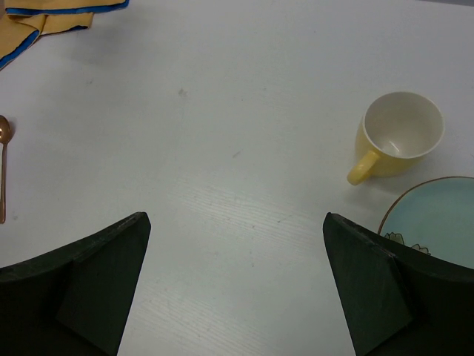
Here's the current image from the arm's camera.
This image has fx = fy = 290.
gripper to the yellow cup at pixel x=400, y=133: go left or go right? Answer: right
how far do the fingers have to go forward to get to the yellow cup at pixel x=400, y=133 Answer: 0.185 meters
